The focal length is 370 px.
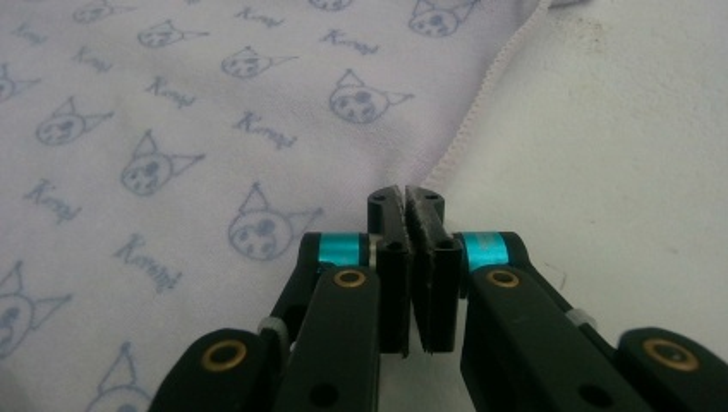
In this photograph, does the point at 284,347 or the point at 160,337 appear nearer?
the point at 284,347

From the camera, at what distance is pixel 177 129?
0.146m

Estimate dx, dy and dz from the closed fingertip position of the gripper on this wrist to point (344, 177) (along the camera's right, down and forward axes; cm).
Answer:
(-1.5, -1.7, 0.6)

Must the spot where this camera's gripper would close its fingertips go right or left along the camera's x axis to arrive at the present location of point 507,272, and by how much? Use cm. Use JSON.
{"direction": "right", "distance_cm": 1.8}

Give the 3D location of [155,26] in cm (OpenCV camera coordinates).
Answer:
(-10.5, -9.1, 18.7)

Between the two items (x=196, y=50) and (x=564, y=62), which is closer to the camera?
(x=564, y=62)

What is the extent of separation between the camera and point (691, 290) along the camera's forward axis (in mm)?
100

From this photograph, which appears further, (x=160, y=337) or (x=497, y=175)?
(x=497, y=175)

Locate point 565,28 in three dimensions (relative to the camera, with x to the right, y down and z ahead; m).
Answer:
(0.085, -0.075, 0.155)

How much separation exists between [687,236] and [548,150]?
4.6 cm

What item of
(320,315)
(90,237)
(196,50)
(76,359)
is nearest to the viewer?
(320,315)

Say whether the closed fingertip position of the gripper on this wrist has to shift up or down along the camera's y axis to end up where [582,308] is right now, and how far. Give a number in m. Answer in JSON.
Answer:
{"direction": "down", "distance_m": 0.019}

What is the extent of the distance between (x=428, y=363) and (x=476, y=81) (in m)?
0.103

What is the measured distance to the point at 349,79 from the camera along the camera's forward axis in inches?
5.70

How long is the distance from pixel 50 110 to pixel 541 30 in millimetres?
221

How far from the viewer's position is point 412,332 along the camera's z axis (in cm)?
8.9

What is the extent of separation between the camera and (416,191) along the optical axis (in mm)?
99

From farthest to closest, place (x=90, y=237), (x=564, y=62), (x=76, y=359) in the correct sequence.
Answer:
(x=564, y=62) > (x=90, y=237) > (x=76, y=359)

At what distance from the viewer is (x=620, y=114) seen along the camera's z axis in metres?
0.130

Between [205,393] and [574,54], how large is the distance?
0.549ft

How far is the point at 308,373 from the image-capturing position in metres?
0.050

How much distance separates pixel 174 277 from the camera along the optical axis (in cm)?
10.6

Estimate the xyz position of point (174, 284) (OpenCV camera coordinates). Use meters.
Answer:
(-0.053, 0.022, 0.104)

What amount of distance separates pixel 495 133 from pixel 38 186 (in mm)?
172

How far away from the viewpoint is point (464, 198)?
113mm

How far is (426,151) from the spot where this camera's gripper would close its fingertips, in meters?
0.029

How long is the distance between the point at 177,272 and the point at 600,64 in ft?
0.547
